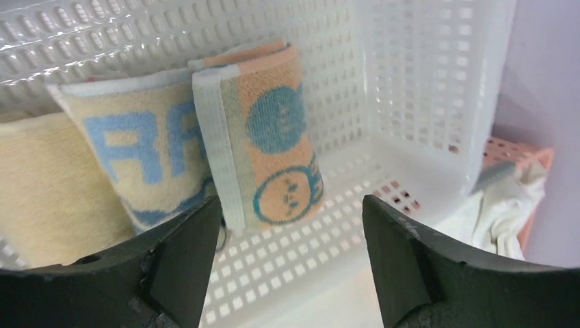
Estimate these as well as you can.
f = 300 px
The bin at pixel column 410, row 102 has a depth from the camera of 261mm.
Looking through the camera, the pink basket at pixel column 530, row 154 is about 328mm away.
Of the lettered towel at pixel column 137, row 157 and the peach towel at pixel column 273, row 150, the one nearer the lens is the lettered towel.
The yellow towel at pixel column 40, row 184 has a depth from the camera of 152mm.
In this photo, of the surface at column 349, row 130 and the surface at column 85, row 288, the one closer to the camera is the surface at column 85, row 288.
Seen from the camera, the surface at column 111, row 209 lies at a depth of 182mm.
